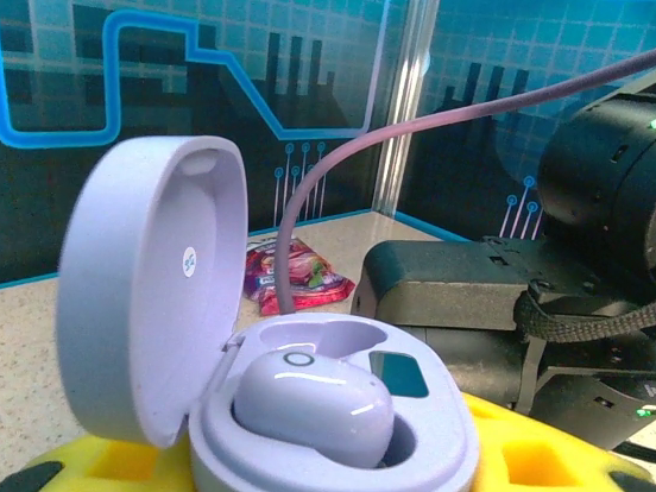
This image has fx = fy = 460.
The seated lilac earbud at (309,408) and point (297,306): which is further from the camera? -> point (297,306)
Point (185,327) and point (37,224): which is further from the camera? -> point (37,224)
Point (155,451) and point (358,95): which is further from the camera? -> point (358,95)
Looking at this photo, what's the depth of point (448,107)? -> approx. 85.5 cm
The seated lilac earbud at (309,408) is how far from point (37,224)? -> approx. 58.9 cm
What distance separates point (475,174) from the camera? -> approx. 84.6 cm
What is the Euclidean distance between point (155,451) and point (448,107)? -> approx. 87.5 cm
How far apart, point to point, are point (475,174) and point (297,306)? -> approx. 48.5 cm
